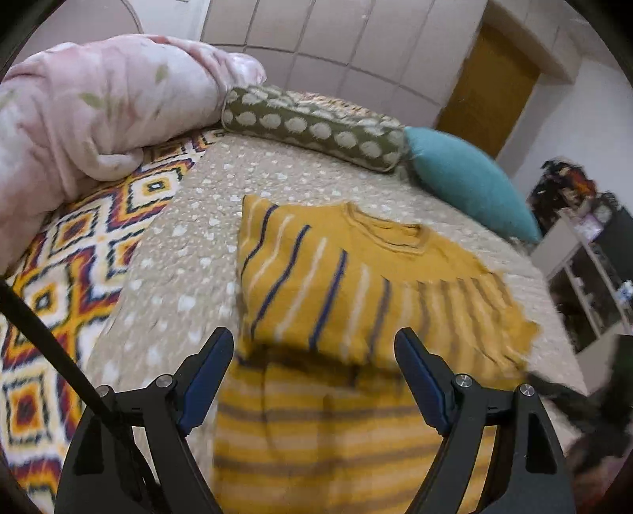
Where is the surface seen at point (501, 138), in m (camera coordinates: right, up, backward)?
(2.353, 1.595, -2.085)

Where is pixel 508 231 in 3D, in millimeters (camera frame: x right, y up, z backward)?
(485, 83, -464)

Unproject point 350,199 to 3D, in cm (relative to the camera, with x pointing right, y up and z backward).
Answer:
(6.0, 11.0, -39.8)

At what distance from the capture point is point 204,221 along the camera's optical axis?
26.8 centimetres

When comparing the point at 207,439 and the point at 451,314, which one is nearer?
the point at 207,439

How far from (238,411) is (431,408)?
0.135m

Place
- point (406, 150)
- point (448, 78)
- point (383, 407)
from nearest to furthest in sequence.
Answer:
1. point (383, 407)
2. point (406, 150)
3. point (448, 78)

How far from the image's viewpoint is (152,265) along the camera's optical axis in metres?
0.206

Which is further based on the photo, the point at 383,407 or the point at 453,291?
the point at 453,291

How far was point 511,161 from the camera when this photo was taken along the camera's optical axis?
81.58 inches

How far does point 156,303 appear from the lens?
18.4 centimetres

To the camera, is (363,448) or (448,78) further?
(448,78)

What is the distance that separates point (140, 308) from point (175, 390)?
15.4 cm

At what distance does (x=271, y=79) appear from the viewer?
5.020 feet

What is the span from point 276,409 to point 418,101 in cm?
225.0

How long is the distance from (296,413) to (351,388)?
0.158 ft

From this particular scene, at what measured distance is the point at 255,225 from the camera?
0.248 metres

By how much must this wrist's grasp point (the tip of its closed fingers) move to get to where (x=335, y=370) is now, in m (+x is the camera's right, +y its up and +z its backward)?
(0.016, -0.047, -0.045)

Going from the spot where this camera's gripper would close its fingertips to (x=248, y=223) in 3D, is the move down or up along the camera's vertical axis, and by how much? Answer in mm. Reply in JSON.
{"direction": "up", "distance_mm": 79}

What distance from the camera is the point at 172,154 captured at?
37.2cm

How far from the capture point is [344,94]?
1616 mm

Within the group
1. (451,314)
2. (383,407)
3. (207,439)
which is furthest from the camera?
(451,314)

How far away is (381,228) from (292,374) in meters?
0.254

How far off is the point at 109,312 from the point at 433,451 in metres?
0.314

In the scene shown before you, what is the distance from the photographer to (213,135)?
0.455 meters

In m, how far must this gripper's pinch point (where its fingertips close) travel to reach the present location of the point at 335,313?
0.057

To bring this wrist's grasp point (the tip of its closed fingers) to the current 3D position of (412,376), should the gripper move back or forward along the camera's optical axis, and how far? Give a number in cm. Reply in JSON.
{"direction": "back", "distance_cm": 4.4}
